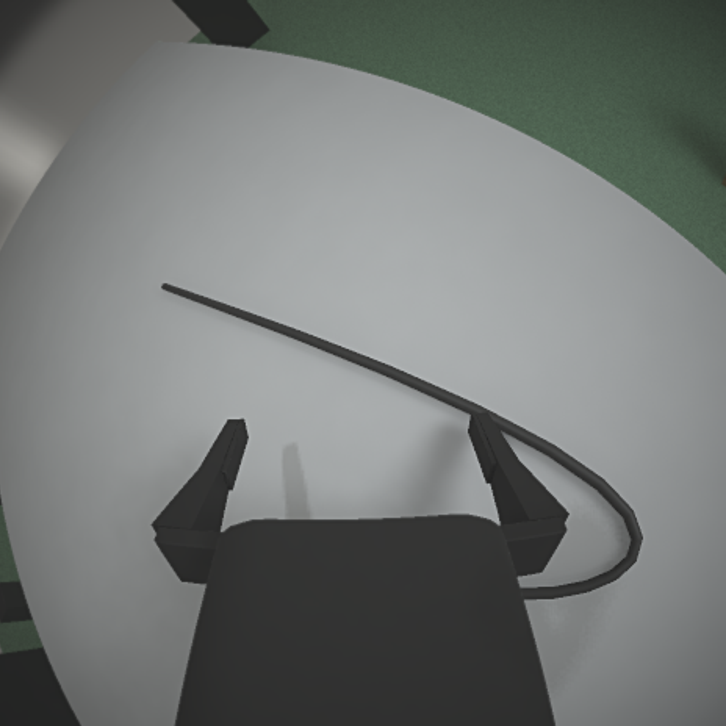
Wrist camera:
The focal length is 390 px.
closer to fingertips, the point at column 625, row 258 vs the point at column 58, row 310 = The point at column 625, row 258.
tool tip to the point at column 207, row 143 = 324 millimeters.
